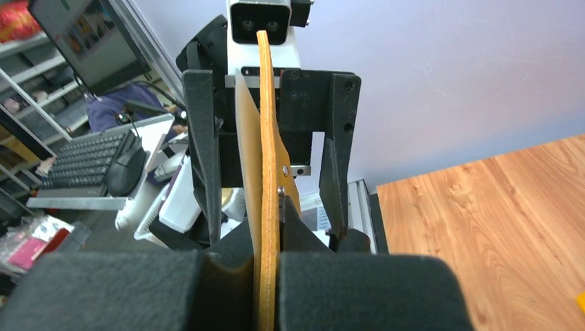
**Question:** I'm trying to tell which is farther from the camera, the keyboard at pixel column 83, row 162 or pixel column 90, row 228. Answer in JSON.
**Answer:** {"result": "pixel column 90, row 228"}

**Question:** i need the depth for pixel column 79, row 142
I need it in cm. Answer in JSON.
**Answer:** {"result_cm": 70.6}

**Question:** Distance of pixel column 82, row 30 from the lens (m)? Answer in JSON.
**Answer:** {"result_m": 0.530}

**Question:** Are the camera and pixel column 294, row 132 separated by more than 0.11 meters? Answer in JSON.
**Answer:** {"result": true}

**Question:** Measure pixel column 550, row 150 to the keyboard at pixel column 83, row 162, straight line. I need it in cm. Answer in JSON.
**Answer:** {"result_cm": 98.6}

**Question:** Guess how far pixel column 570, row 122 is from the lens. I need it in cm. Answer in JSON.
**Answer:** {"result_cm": 63.1}

